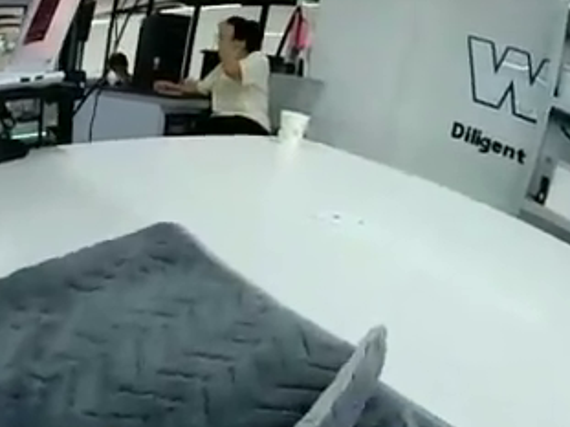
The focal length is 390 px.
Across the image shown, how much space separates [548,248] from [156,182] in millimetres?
718

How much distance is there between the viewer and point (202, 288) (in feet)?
0.753

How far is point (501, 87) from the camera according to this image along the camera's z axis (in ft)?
7.100

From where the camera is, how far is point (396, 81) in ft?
8.125

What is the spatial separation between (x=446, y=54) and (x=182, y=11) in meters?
3.315

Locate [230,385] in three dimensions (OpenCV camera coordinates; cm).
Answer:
(-2.4, 7.7, 16.0)

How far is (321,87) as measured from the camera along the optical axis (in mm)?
2298

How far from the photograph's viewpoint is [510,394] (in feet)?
0.664

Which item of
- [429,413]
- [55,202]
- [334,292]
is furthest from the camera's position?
[55,202]

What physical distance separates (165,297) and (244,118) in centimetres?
197.8

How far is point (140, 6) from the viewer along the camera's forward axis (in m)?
4.634

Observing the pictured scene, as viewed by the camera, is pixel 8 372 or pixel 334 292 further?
pixel 334 292

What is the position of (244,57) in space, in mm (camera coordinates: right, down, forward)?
(-212, -894, 2075)

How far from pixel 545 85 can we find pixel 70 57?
2.530 m

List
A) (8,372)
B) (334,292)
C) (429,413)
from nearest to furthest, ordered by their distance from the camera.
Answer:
1. (8,372)
2. (429,413)
3. (334,292)

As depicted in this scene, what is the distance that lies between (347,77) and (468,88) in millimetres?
846

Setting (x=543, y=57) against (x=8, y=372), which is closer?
(x=8, y=372)

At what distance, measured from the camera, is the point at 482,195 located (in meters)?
2.352

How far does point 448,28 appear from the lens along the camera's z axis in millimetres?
2251

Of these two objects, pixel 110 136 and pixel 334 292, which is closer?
pixel 334 292

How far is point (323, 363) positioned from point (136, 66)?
2868 millimetres

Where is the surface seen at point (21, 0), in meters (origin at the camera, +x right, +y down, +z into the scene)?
(-3.658, -3.334, 4.051)

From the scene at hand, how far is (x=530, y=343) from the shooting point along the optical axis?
273 millimetres
